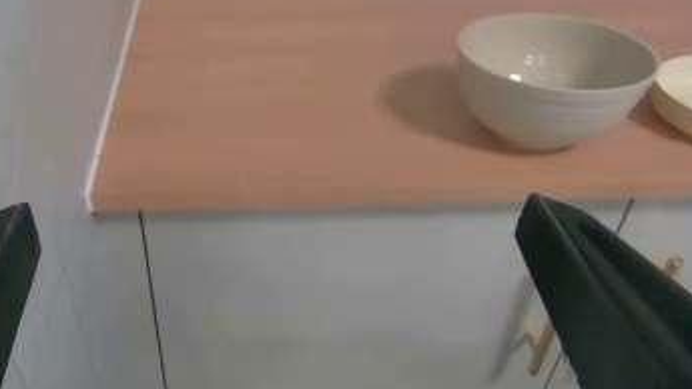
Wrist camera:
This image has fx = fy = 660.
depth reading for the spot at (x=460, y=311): 615mm.
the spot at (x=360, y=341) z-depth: 622mm.
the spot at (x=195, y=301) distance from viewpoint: 548mm.
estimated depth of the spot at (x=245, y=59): 656mm.
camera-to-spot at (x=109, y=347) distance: 520mm.
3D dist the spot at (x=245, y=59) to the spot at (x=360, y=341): 299mm.
